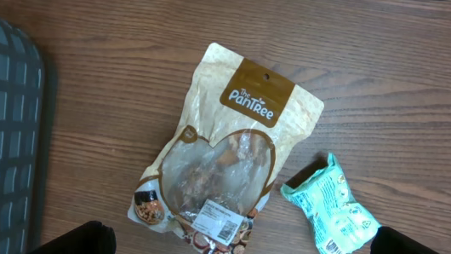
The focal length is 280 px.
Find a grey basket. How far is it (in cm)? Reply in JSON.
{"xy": [5, 66], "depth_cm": 24.9}
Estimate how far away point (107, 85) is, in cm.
34.3
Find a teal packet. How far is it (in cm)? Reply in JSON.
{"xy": [345, 225], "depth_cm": 31.1}
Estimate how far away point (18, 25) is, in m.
0.345
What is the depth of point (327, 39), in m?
0.333
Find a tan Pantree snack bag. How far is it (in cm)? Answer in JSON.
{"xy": [251, 113], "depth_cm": 30.5}
